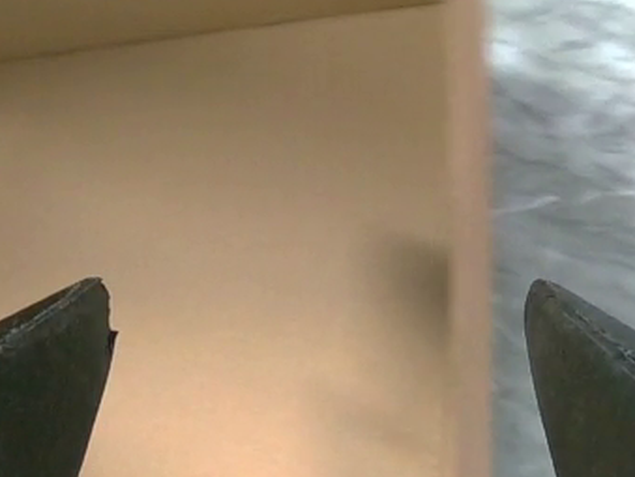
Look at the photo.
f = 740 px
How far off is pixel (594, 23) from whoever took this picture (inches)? Pixel (594, 23) lies at roughly 11.1 in from the camera.
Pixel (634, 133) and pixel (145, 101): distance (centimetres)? Pixel (634, 133) and pixel (145, 101) sit about 19.9 cm from each other.
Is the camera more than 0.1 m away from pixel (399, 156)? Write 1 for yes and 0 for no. 1
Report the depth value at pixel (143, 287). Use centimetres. Seen from the camera, pixel (143, 287) lies at a depth of 30.7 cm.
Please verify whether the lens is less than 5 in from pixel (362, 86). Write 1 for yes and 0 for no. 0
